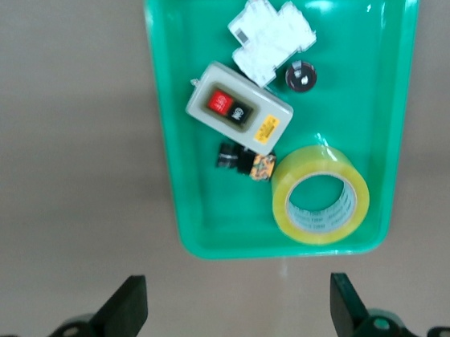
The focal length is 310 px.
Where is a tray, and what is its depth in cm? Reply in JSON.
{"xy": [362, 10], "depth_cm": 31.7}
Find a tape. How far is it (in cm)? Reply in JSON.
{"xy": [325, 226], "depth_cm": 38.0}
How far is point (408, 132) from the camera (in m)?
0.372
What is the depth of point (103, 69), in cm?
34.1
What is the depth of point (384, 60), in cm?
33.1
